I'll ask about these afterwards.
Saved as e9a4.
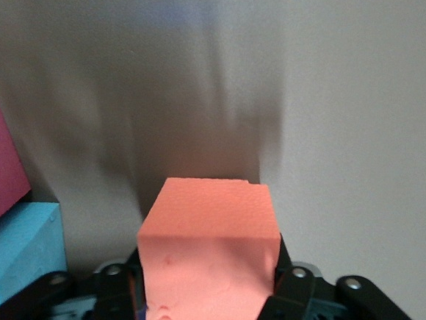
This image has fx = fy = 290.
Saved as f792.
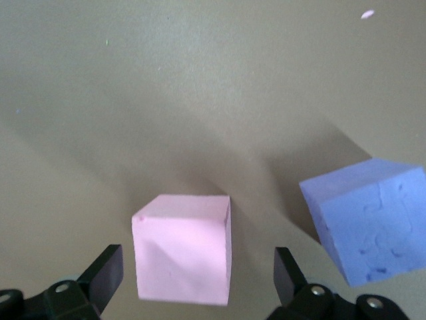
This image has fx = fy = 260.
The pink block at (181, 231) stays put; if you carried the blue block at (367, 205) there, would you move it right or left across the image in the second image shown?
left
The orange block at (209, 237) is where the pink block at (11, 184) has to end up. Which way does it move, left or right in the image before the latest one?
right
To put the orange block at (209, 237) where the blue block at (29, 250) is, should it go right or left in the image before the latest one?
left
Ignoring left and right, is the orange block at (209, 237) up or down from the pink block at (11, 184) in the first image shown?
down
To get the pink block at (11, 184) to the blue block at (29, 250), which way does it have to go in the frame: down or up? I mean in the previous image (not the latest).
down
